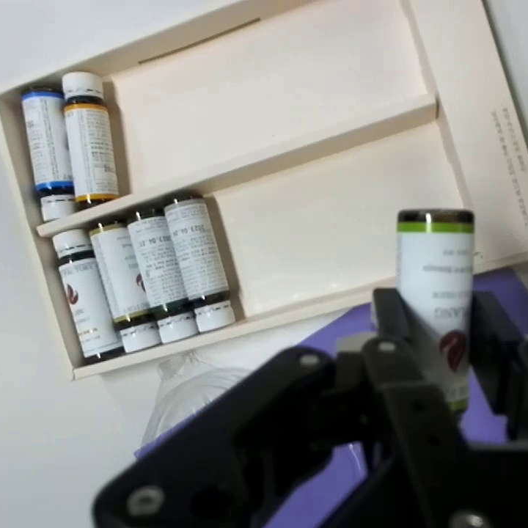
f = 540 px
how long the cylindrical bottle located at (x=83, y=288) in real life
Use a full sentence.

The length of the cylindrical bottle located at (x=83, y=288) is about 3.1in.

How wide does the cylindrical bottle located at (x=83, y=288) measure? Use a full sentence.

The estimated width of the cylindrical bottle located at (x=83, y=288) is 0.9in.

how far away is the shallow divided tray from the camera in this shot
Use a full sentence.

In this image, the depth of the shallow divided tray is roughly 12.5in.

